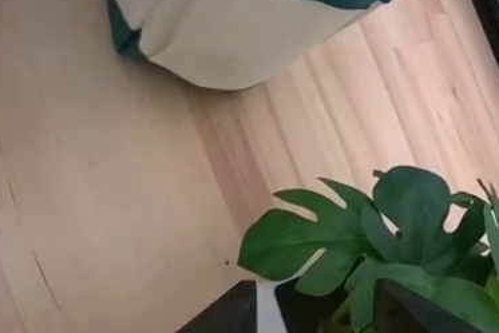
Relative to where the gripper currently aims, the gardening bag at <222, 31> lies 34 mm left and 67 mm up.
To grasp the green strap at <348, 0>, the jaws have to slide right.
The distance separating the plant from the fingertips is 63 mm.
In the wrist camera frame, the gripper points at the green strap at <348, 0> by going up.
